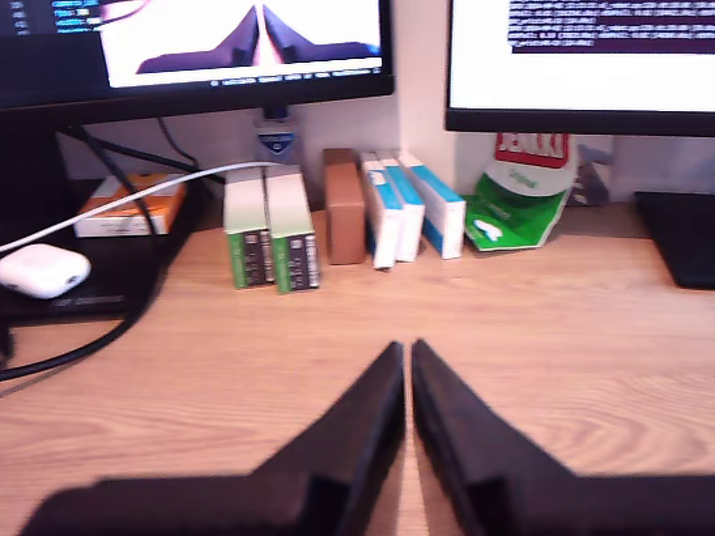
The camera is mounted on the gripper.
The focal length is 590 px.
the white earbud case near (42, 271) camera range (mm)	422
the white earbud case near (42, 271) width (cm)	5.9
